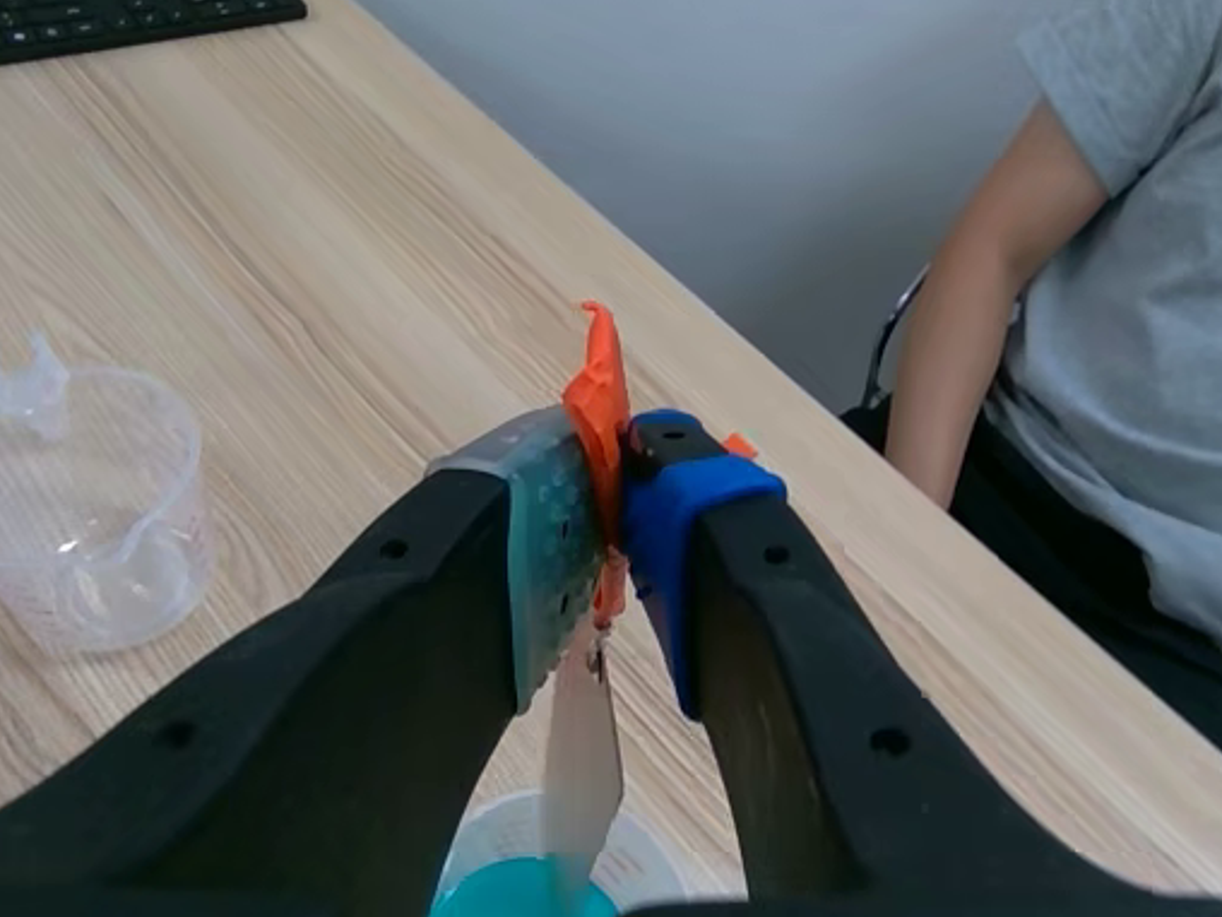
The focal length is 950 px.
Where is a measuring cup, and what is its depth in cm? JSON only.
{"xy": [61, 494], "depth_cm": 40.8}
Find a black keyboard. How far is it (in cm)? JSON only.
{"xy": [8, 6], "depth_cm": 61.7}
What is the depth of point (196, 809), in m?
0.057
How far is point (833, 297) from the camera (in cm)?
111.9
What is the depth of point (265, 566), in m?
0.427
